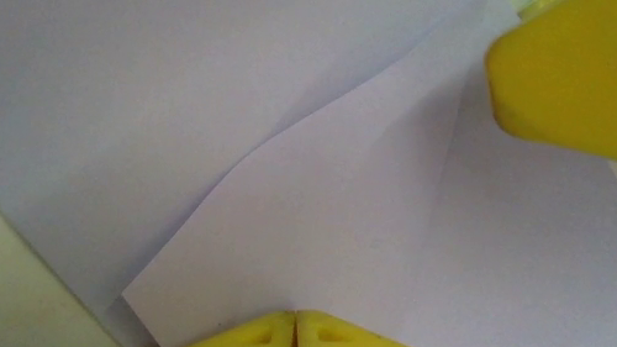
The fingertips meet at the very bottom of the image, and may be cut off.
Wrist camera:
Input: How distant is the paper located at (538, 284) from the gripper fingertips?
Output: About 3.2 inches from the paper located at (538, 284).
